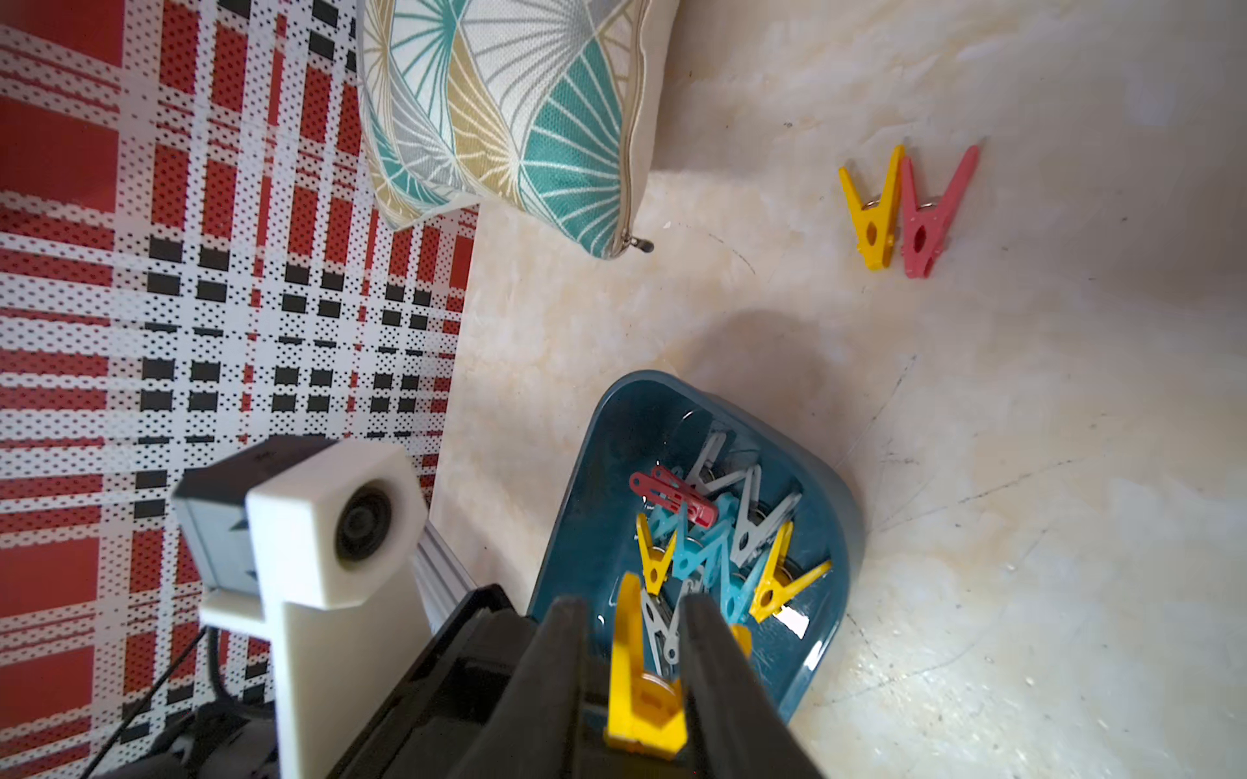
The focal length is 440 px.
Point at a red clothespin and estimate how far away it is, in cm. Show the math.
Position in the image: (655, 485)
Edges: (635, 472), (717, 517)
Span in the image = √((717 - 635)² + (517 - 472)²) = 94 px
Real span ≈ 5.5 cm
Distance from the camera = focal length × real span / span in the image = 440 × 5.5 / 94 = 25.7 cm
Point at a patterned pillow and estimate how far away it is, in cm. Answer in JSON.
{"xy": [508, 106], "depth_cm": 22.4}
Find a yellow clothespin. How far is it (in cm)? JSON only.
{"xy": [872, 220], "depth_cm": 21.7}
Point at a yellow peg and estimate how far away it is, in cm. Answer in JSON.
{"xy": [655, 561], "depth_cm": 28.6}
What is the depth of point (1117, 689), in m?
0.161
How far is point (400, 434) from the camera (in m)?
0.603
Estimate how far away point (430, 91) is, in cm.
26.2
